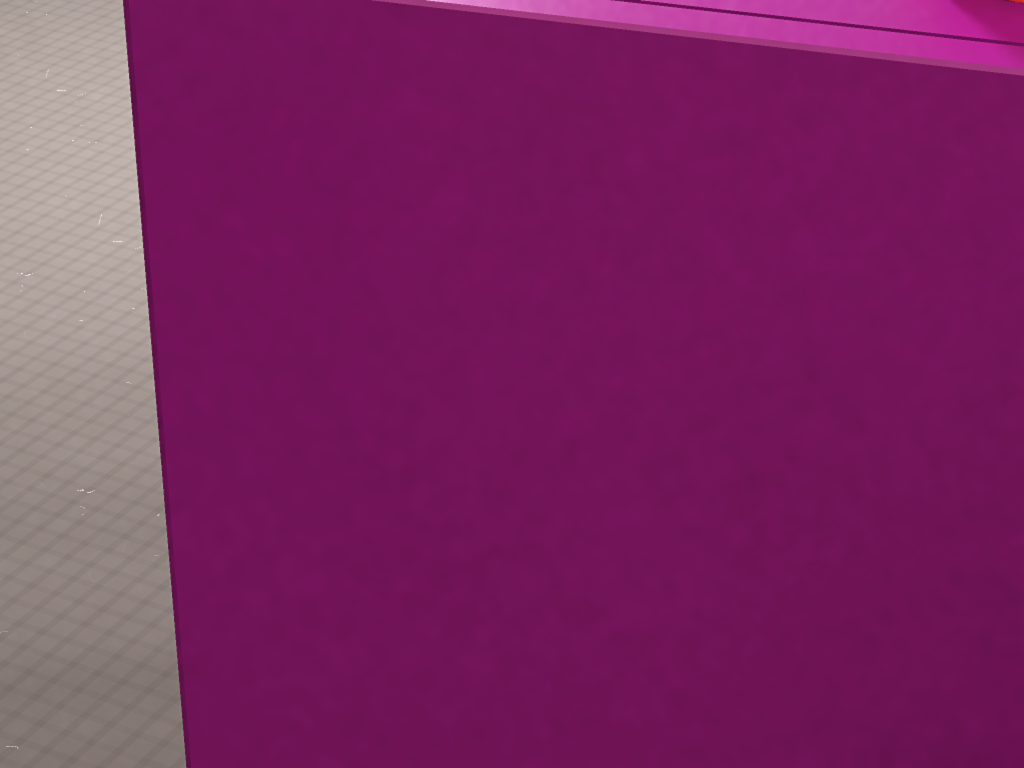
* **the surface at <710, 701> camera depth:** 54.9 cm
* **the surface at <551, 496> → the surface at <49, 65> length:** 132.4 cm
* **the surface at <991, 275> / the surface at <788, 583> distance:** 9.1 cm
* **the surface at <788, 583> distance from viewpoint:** 52.6 cm
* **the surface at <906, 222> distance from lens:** 47.6 cm
